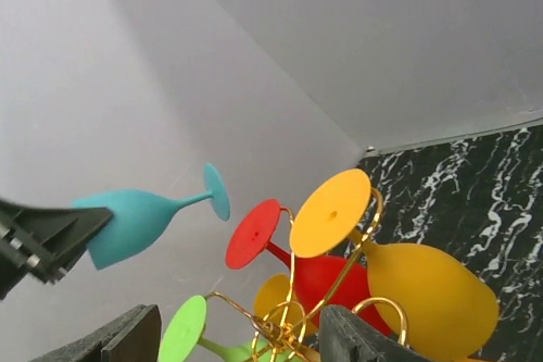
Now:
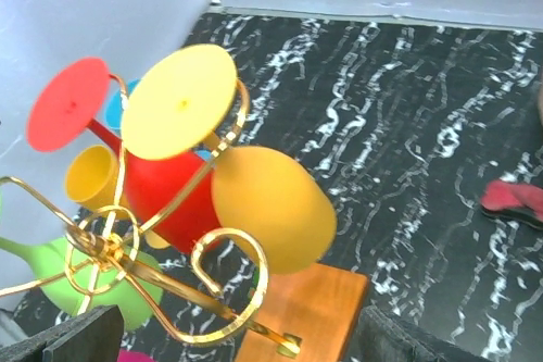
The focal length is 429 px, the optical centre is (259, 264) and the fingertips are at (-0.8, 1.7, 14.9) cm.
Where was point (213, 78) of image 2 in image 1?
[353, 191]
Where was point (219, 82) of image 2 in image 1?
[359, 193]
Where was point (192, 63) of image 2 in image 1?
[338, 185]
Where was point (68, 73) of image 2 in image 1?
[253, 212]
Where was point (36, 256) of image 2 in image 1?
[230, 354]
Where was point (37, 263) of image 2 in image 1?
[230, 359]
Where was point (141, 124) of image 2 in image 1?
[303, 235]
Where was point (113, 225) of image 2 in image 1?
[286, 316]
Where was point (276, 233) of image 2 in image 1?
[432, 319]
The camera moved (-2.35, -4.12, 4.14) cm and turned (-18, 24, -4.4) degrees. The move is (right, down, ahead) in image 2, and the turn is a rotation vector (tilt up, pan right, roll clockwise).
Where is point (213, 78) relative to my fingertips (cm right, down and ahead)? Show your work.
Match in image 1: (353, 191)
Lens distortion: small
Without the rotation = (353, 191) rotated by (18, -24, 4.4) degrees = (181, 40)
Parallax in y = 40 - 78 = -38 px
Pixels from centre = 40 - 264 = -224 px
Depth = (focal length × move down - pixels from centre × move ahead) / parallax = (429 × (-4.12) - (-224) × 4.14) / (-38) = (-1767.48 - (-927.36)) / (-38) = -840.12 / (-38) = 22.1 cm
Right of the camera = (x - centre x) × depth / focal length = (213 - 259) × 22.1 / 429 = -2.4 cm
Down from the camera = (y - centre y) × depth / focal length = (78 - 264) × 22.1 / 429 = -9.6 cm
From the fingertips = (right, down, depth) - fingertips = (-2.4, -9.6, 22.1) - (-0.8, 1.7, 14.9) = (-1.6, -11.3, 7.2) cm
Between the fingers? no
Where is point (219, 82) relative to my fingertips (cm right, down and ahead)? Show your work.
Match in image 1: (359, 193)
Lens distortion: small
Without the rotation = (359, 193) rotated by (18, -24, 4.4) degrees = (187, 43)
Parallax in y = 43 - 82 = -39 px
Pixels from centre = 43 - 264 = -221 px
Depth = (focal length × move down - pixels from centre × move ahead) / parallax = (429 × (-4.12) - (-221) × 4.14) / (-39) = (-1767.48 - (-914.94)) / (-39) = -852.54 / (-39) = 21.9 cm
Right of the camera = (x - centre x) × depth / focal length = (219 - 259) × 21.9 / 429 = -2.0 cm
Down from the camera = (y - centre y) × depth / focal length = (82 - 264) × 21.9 / 429 = -9.3 cm
From the fingertips = (right, down, depth) - fingertips = (-2.0, -9.3, 21.9) - (-0.8, 1.7, 14.9) = (-1.2, -11.0, 7.0) cm
Between the fingers? no
